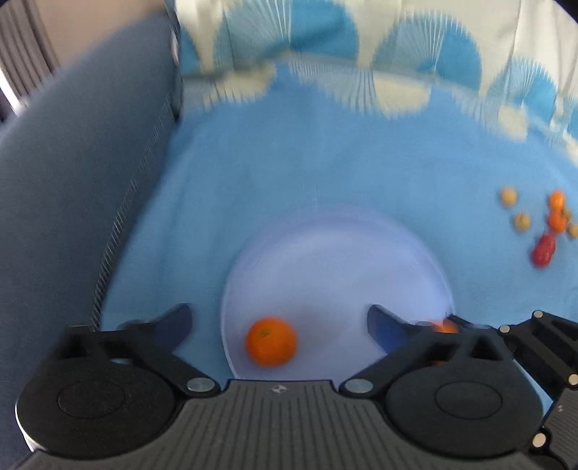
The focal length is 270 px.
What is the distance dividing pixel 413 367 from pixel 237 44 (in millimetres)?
477

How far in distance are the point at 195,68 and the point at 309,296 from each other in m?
0.41

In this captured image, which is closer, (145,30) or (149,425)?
(149,425)

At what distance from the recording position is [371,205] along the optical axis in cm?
27.1

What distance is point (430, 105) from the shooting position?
0.37 meters

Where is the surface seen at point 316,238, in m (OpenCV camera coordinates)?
(0.031, -0.003, 0.238)

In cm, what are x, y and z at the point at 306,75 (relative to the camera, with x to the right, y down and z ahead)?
(4.1, -27.7, 38.7)

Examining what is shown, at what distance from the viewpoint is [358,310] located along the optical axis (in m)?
0.21

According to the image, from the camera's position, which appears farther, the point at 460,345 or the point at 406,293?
the point at 406,293

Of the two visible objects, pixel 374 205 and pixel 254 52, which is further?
pixel 254 52

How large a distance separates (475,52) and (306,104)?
15.90 inches

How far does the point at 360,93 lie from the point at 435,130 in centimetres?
13.2

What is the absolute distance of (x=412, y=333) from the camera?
90 mm

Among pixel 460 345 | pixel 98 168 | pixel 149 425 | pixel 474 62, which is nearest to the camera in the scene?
pixel 149 425

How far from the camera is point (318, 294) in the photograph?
0.22 m

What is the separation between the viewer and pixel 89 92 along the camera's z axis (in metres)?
0.20

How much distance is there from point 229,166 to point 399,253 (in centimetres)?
20.4

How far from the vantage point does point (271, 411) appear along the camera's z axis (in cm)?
5.2

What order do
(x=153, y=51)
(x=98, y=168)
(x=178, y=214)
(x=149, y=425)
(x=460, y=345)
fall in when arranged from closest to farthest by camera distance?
(x=149, y=425)
(x=460, y=345)
(x=98, y=168)
(x=178, y=214)
(x=153, y=51)

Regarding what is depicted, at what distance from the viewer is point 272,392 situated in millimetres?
58

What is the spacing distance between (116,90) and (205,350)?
287 millimetres

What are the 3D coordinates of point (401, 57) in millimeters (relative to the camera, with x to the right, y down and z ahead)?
(220, -339, 374)

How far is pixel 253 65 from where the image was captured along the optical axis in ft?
1.28
